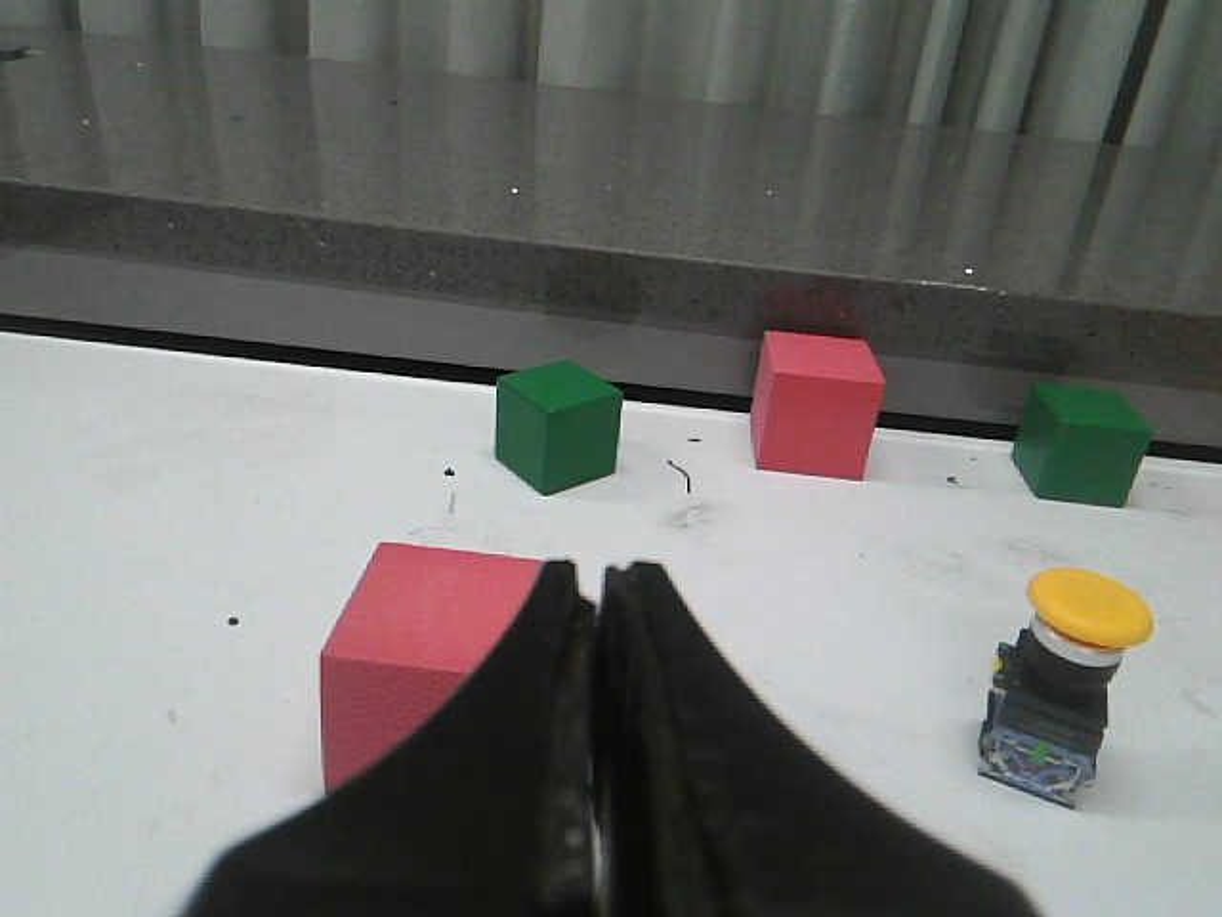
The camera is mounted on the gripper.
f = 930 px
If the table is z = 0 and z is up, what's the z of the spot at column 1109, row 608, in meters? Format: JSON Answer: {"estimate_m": 0.075}
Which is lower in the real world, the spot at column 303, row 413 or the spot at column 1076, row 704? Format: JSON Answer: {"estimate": "spot at column 303, row 413"}
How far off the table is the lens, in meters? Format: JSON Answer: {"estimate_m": 0.252}
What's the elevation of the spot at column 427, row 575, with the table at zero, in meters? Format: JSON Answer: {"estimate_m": 0.059}
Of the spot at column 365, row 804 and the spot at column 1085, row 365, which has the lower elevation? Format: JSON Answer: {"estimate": "spot at column 1085, row 365"}
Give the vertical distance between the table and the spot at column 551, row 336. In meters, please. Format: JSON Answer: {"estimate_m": 0.035}
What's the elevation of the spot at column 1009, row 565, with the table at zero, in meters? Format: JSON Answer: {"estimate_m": 0.000}
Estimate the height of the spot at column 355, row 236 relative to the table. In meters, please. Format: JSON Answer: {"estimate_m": 0.085}
